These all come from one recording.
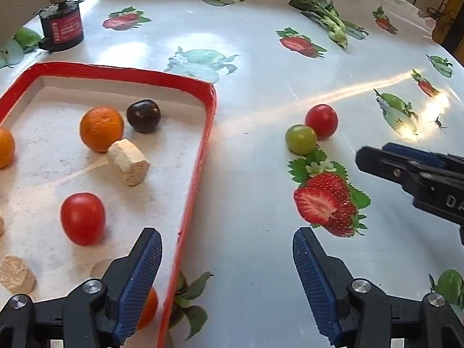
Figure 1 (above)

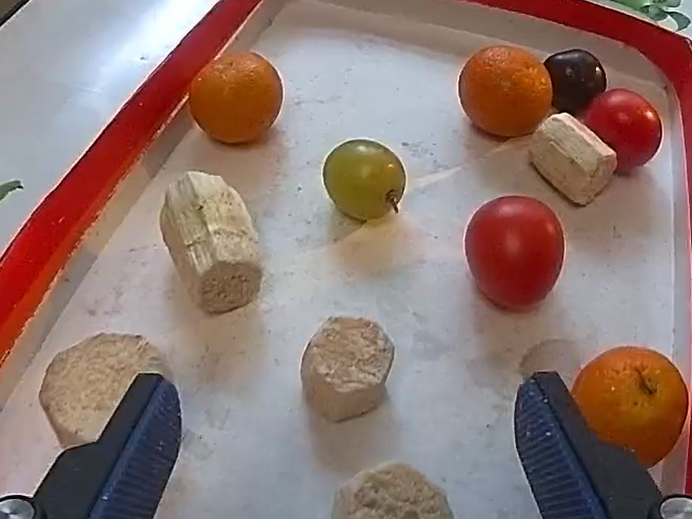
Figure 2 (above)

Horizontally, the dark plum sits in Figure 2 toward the right.
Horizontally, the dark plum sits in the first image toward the left.
